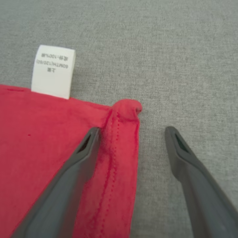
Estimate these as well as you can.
- object width the white care label seen at (54, 71) (mm): 26
